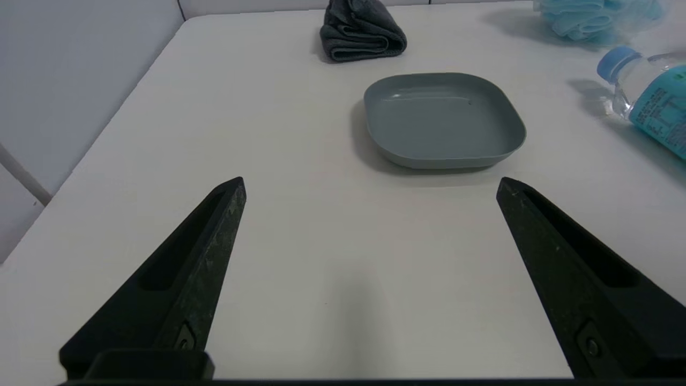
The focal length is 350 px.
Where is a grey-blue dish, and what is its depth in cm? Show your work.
Pixel: (444, 121)
Endpoints: (367, 122), (520, 119)
Apparent span = sqrt((520 - 367)^2 + (122 - 119)^2) = 153 px
Actual span ≈ 13.3 cm
Depth = focal length * actual span / apparent span = 350 * 13.3 / 153 = 30.4 cm
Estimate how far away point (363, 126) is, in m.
0.336
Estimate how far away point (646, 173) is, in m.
0.277
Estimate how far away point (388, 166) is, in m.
0.295
